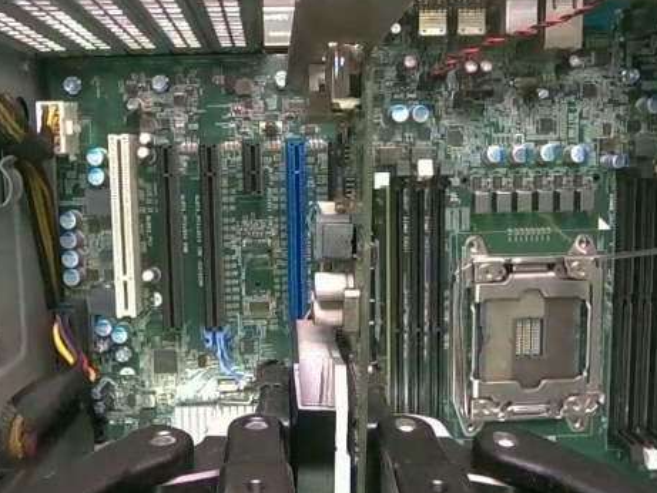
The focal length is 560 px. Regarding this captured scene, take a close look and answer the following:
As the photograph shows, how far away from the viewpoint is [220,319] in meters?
0.274

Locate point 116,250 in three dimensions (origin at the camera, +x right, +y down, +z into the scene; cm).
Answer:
(-9.9, 0.2, 25.4)

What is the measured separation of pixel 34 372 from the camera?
0.248 metres

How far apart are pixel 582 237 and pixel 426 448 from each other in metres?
0.219

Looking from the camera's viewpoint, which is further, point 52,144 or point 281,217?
point 281,217

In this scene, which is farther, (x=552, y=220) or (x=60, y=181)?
(x=552, y=220)

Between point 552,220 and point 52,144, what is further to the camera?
point 552,220

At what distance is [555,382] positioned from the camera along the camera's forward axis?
294 millimetres

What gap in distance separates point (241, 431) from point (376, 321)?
0.177 meters

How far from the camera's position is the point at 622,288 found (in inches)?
11.43

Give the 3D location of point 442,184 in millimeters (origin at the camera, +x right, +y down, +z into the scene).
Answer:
(53, -29, 265)

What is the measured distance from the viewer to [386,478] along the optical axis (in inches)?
3.86

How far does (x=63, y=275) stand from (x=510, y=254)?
219 millimetres

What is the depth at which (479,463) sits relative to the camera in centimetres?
10.4

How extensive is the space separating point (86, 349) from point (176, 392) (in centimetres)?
4.9

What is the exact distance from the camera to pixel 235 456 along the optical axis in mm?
96

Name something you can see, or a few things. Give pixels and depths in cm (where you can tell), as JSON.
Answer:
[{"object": "motherboard", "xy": [233, 257], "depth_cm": 27.3}, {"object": "gpu", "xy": [329, 299]}, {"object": "processor socket", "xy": [532, 332], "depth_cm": 29.1}]

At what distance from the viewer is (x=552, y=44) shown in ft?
0.808
